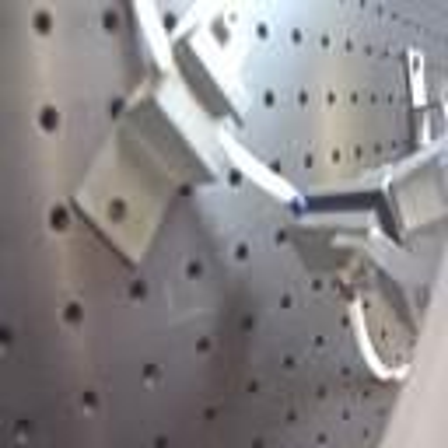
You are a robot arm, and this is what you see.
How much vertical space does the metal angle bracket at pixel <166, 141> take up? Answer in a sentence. The metal angle bracket at pixel <166, 141> stands 2.9 cm high.
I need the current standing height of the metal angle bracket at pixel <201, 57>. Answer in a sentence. As it sits, the metal angle bracket at pixel <201, 57> is 3.0 cm tall.
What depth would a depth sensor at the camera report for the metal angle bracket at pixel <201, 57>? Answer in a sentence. The z-distance from the camera to the metal angle bracket at pixel <201, 57> is 11.5 cm.
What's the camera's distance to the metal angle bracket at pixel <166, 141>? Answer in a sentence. The estimated depth of the metal angle bracket at pixel <166, 141> from the camera is 12.0 cm.
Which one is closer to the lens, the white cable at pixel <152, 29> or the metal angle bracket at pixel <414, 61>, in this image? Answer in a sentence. Comparing the white cable at pixel <152, 29> and the metal angle bracket at pixel <414, 61>, the smaller distance from the camera belongs to the white cable.
